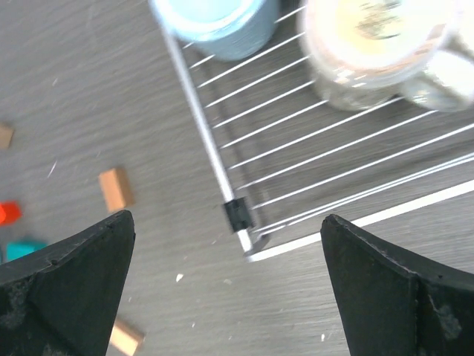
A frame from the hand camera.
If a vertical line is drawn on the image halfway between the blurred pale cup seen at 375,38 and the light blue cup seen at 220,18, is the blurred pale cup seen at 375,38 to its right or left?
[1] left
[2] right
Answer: 2
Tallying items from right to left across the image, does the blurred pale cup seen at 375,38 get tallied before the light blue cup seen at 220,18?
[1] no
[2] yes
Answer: 2
